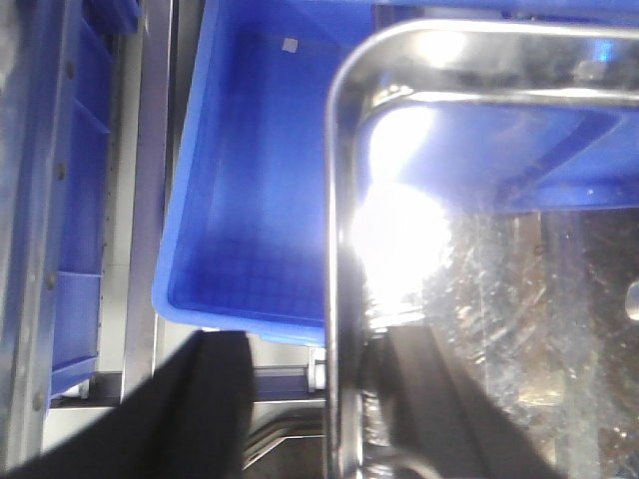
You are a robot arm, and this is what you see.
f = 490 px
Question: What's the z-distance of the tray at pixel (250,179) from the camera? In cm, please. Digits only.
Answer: 72.3

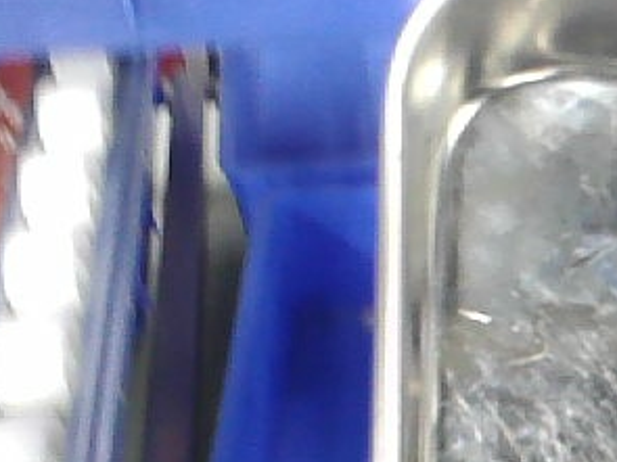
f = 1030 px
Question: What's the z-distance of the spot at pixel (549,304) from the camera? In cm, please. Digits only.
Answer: 17.0

